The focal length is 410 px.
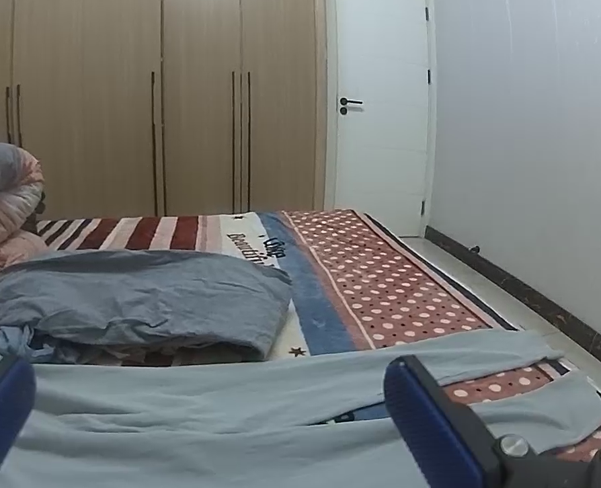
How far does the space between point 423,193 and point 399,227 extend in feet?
1.077

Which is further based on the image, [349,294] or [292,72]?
[292,72]

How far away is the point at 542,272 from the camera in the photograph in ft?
6.566

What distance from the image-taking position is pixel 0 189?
2.530 feet

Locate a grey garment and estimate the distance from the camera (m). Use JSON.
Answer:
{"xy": [140, 302], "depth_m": 0.594}

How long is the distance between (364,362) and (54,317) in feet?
1.519

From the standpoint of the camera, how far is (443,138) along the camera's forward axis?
115.80 inches

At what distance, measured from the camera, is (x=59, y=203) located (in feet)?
6.573

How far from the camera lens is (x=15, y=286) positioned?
53.7 centimetres

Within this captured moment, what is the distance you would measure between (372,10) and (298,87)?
1.123 metres

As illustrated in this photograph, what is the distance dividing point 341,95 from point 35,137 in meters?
2.024

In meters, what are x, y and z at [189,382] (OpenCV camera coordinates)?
(-0.144, 0.188, 0.521)

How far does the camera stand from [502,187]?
2.332m

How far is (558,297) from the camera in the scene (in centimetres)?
187.2

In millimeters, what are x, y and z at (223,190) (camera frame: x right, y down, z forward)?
(-419, -294, 2225)

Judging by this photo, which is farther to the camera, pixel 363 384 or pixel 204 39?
pixel 204 39

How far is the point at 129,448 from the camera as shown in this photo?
0.371 m

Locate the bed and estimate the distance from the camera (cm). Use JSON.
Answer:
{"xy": [348, 282], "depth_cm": 92.4}
